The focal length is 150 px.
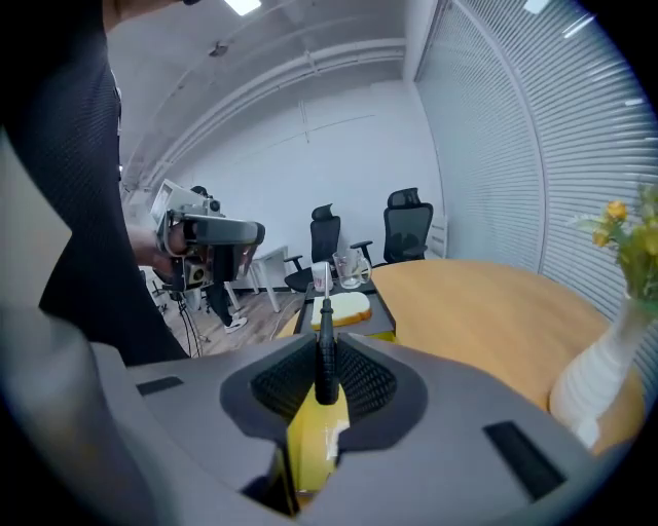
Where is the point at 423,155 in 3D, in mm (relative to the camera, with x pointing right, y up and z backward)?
(991, 1105, -1311)

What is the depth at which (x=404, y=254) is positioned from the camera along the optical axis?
3.089 feet

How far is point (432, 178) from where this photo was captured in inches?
52.91

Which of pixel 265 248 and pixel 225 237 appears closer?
pixel 225 237

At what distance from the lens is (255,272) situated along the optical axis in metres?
2.419

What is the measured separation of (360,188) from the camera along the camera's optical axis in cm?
164.1

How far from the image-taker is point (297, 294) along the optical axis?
7.406 ft

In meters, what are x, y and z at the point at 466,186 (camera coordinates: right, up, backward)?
(1.039, 0.559, -0.884)

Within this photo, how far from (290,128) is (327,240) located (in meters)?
1.576

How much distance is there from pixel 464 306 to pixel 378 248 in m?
1.472

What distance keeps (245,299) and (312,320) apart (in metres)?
2.454

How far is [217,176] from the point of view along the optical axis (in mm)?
2073

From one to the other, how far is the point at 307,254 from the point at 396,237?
114.4cm

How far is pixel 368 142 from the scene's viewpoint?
1460 millimetres

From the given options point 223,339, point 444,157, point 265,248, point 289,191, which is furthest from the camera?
point 265,248

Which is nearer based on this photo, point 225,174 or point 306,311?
point 306,311

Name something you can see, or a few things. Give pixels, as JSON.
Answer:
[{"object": "screwdriver", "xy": [325, 338]}]

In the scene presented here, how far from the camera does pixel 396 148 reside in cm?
138.9
